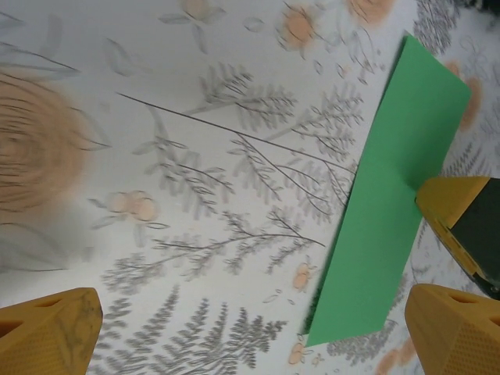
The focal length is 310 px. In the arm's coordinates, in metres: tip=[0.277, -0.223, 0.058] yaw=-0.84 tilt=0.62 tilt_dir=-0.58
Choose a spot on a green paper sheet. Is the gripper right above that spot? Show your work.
Green paper sheet: at (424, 101)
Going straight down, the gripper lands at: (187, 241)
Offset right in the picture ≈ 0.171 m
Offset up in the picture ≈ 0.054 m
Picture right, in the arm's axes = (cos(yaw), sin(yaw)) = (cos(-0.84), sin(-0.84)) = (0.667, -0.745)
Picture up, in the arm's axes = (-sin(yaw), cos(yaw)) = (0.745, 0.667)
Move = offset right × picture right + offset up × picture up = 0.171 × (0.667, -0.745) + 0.054 × (0.745, 0.667) = (0.154, -0.091) m
Target = tip + move = (0.277, -0.223) + (0.154, -0.091) = (0.431, -0.314) m
Distance to move = √(0.154² + (-0.091)²) = 0.179 m
Lined up (within 0.02 m)? 0.179 ≥ 0.02, so no
